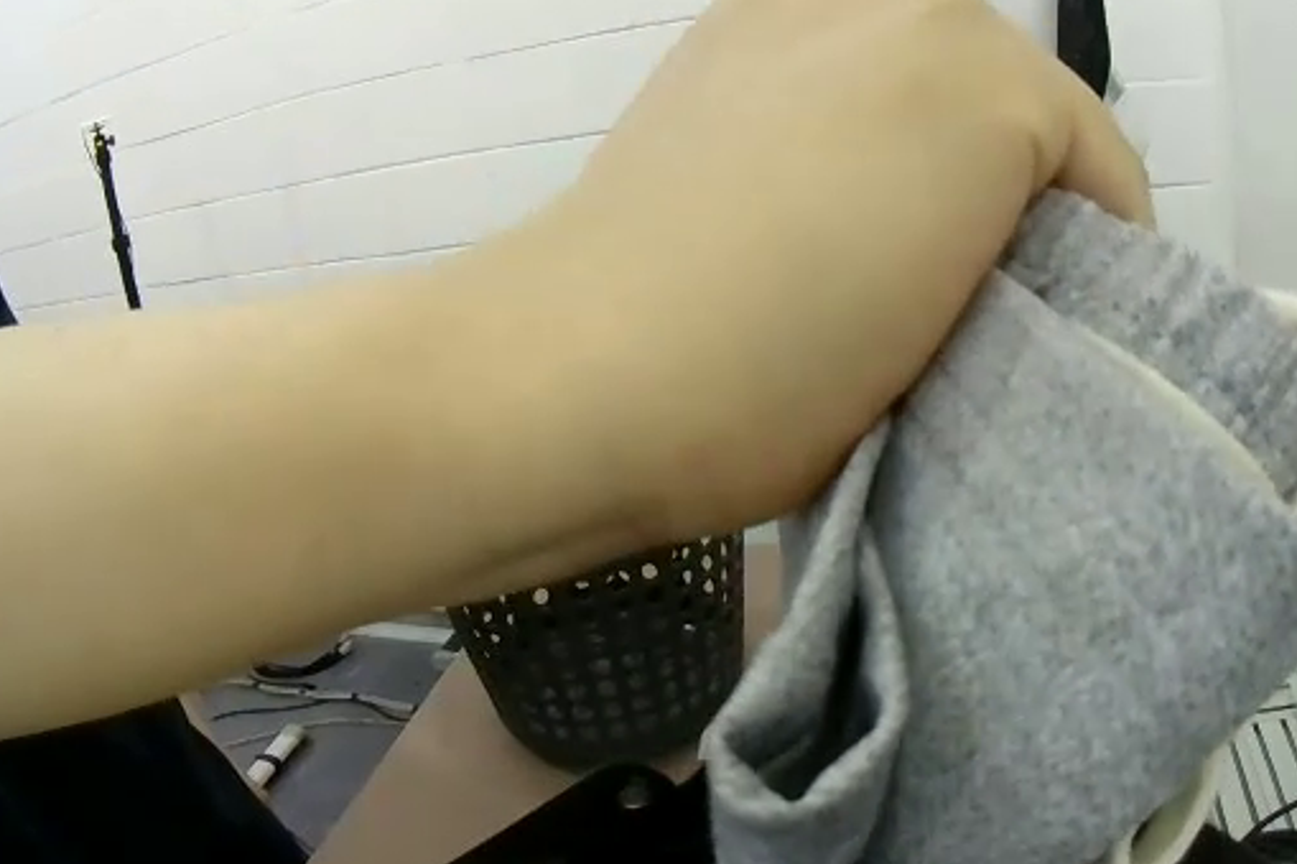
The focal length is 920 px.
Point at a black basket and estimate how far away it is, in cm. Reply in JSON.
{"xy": [607, 669], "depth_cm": 56.9}
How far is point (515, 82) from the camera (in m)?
1.701
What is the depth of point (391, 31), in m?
1.709
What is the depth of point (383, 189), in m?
1.802
